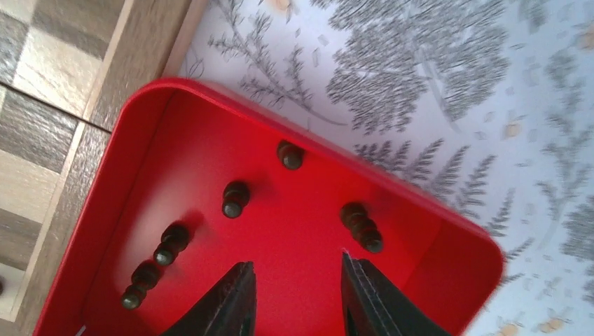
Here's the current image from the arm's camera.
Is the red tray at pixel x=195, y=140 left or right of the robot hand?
For the red tray at pixel x=195, y=140, it's left.

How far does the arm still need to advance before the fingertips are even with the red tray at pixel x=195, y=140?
0.085 m more.

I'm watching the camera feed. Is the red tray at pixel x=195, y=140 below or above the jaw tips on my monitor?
The red tray at pixel x=195, y=140 appears above the jaw tips in the picture.

